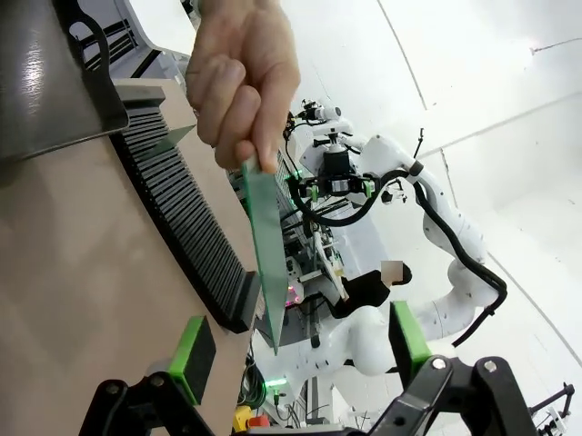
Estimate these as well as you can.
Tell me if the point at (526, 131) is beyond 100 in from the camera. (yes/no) Yes
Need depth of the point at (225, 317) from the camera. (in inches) Roughly 22.3 in from the viewpoint.
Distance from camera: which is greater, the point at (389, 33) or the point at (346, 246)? The point at (389, 33) lies farther out.
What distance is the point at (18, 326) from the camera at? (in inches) The point at (18, 326) sits about 8.4 in away.
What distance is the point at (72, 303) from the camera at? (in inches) The camera is 11.4 in from the point at (72, 303).
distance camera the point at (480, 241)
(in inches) The point at (480, 241) sits about 28.9 in away.
